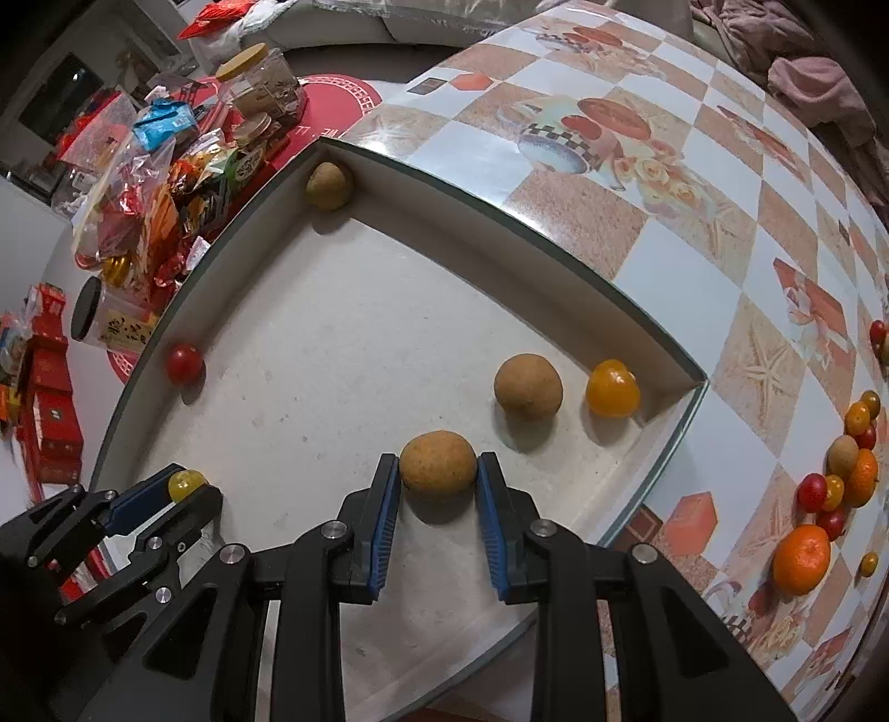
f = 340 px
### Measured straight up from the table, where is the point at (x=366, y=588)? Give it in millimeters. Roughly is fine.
Its height is 65 mm.

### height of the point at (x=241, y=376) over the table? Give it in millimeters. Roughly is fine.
It's 0 mm up.

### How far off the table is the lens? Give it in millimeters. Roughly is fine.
The camera is at 134 mm.

